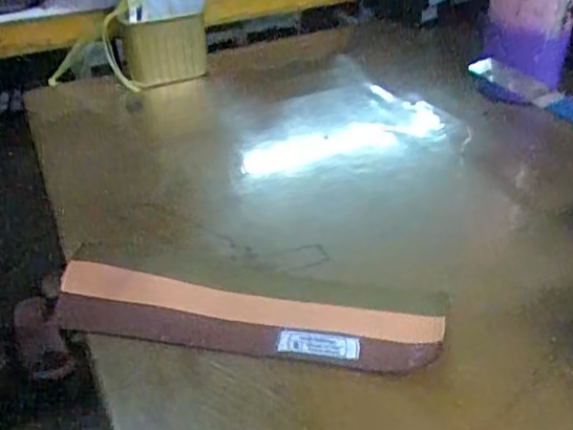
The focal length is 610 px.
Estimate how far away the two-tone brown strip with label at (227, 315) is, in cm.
43.9
